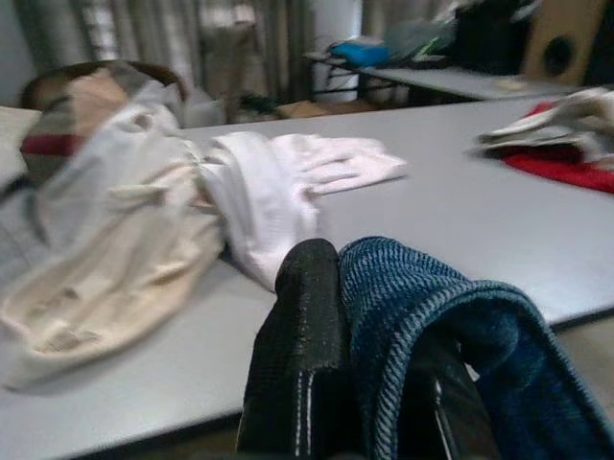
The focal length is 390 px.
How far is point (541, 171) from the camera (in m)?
0.56
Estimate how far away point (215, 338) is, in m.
0.28
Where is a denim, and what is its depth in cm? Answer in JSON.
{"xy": [397, 289], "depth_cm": 6.2}
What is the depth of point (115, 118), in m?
0.34
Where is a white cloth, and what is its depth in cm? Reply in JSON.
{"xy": [132, 243], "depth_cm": 32.4}
